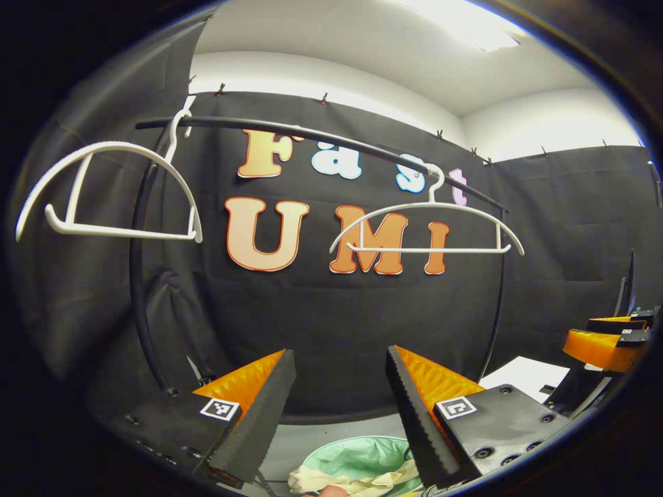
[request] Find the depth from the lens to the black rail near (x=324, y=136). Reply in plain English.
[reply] It's about 30.8 centimeters away.
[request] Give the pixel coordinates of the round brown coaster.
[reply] I don't see the round brown coaster anywhere in the frame.
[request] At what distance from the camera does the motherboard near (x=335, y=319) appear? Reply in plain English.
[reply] I don't see the motherboard anywhere in the frame.
